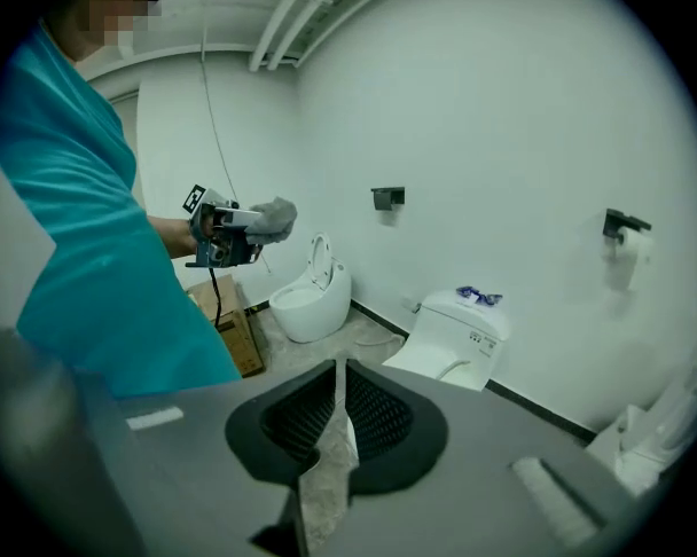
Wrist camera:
[request] Let me know the depth of the point at [455, 163]. In m, please. Roughly is fine.
[reply] approx. 0.7 metres
[request] From the camera's point of view, how much farther is the point at [313, 347] than the point at [421, 238]? In m, please. Roughly is fine.
[reply] approx. 0.3 metres
[request] Distance of the point at [253, 305] from the lens? In m, please. Roughly is fine.
[reply] approx. 1.7 metres
[request] What distance is the point at [321, 166] from the camera at? In m, please. Roughly is fine.
[reply] approx. 1.4 metres
[request] Of the two, the point at [225, 230] and the point at [350, 251], which one is farther back?
[reply] the point at [350, 251]
[request] Give me the direct distance from the point at [313, 347] to the point at [421, 238]. In m, please. Roughly is fine.
[reply] approx. 1.1 metres
[request] How far are the point at [455, 163] and the point at [253, 305] from each other? In m, please. Roughly is fine.
[reply] approx. 2.0 metres
